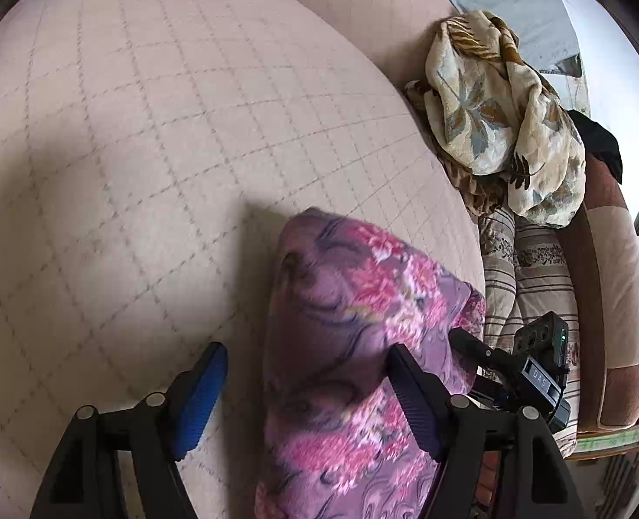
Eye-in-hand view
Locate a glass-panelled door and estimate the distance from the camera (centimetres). I can't find the glass-panelled door in this picture.
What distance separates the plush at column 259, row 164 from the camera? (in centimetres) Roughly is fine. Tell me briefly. I'd need a view that shows the plush, and this one doesn't.
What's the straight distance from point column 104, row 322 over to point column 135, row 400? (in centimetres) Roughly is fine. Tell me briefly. Best guess: 3 centimeters.
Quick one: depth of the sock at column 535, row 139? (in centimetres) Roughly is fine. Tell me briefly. This photo doesn't show any sock.
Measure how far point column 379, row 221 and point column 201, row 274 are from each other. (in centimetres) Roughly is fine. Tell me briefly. Estimated: 17 centimeters.
